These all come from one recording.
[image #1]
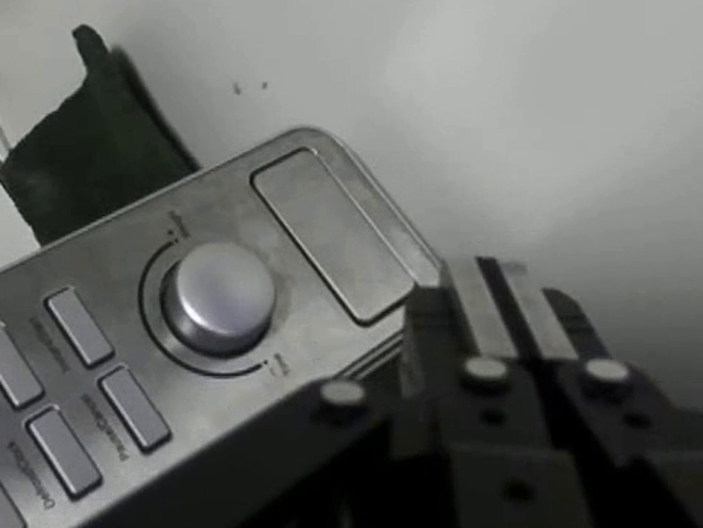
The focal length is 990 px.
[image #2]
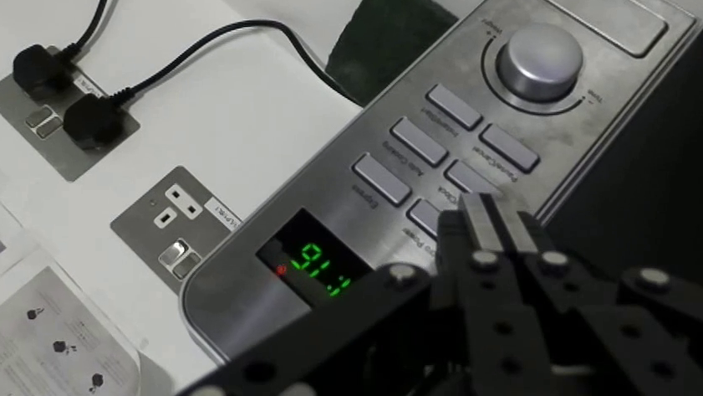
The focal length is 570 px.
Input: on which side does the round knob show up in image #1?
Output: Left.
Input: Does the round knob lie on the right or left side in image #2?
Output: Right.
